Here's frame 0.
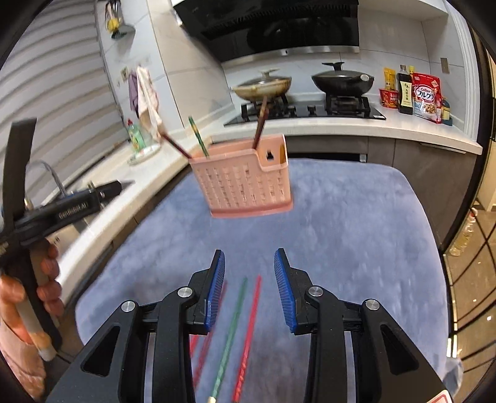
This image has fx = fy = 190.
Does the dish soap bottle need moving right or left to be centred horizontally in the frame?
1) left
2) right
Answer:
2
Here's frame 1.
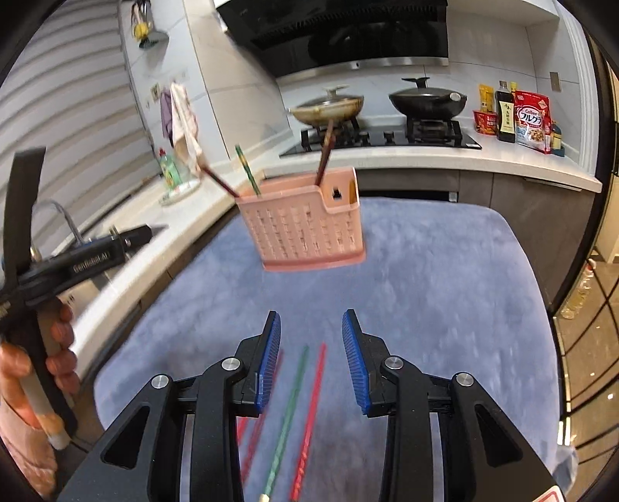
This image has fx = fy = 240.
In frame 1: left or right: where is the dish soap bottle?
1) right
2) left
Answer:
2
